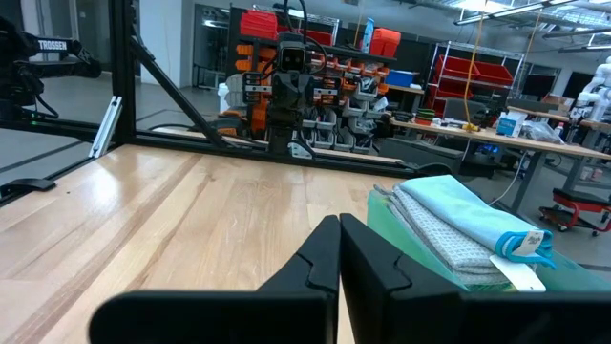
1. I want to know how far point (x=59, y=130) is from the camera. Measure in m.
0.71m
2. Give me the depth of point (x=558, y=59). Measure in m.
4.63m
3. Distance of the grey towel near (x=435, y=234) from the lens? Measure in m.
0.36m
4. Range to point (x=570, y=237)? Measure in m.
2.53m
5. camera to point (x=585, y=219) distance pls
Measure in m.
2.71m
6. How far off is point (x=559, y=60) from whoever took this picture? Measure in m.
4.63m
